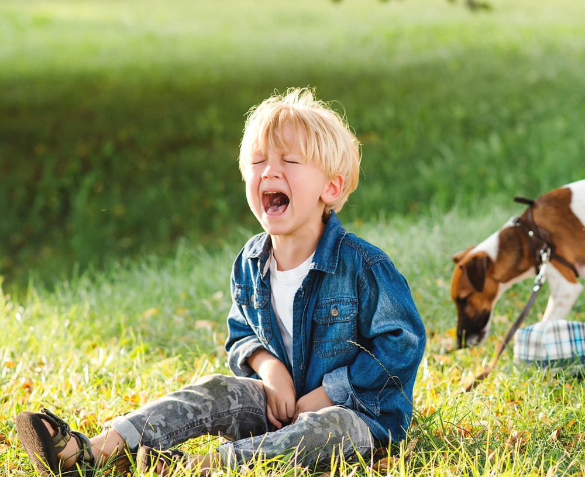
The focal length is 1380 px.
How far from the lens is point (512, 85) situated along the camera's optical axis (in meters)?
26.4

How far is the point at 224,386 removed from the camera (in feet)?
17.9

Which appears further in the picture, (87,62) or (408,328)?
(87,62)

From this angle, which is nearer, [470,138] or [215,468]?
[215,468]

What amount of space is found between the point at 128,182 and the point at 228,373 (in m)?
15.8

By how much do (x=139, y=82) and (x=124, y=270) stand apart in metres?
15.5

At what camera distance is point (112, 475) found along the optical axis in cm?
499

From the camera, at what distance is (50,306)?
1053 centimetres

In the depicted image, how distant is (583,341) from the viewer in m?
7.55

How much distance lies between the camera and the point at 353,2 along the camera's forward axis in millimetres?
32969

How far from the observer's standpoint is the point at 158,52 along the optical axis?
103 ft

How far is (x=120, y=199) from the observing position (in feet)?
72.6

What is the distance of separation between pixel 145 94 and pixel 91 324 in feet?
61.0

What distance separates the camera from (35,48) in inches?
1244

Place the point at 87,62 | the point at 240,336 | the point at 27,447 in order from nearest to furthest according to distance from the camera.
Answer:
the point at 27,447 → the point at 240,336 → the point at 87,62

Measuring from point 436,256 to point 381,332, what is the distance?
20.2ft

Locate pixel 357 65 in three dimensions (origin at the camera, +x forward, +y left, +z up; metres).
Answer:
(29.80, -1.41, 3.74)

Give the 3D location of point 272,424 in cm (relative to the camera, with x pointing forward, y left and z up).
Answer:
(568, 8, -77)

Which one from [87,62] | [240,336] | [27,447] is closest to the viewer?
[27,447]

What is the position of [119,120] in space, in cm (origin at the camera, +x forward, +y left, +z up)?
(2637, 331, 226)

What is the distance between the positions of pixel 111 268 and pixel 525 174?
606cm

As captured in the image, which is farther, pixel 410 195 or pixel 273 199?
pixel 410 195

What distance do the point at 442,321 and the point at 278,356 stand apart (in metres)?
4.30
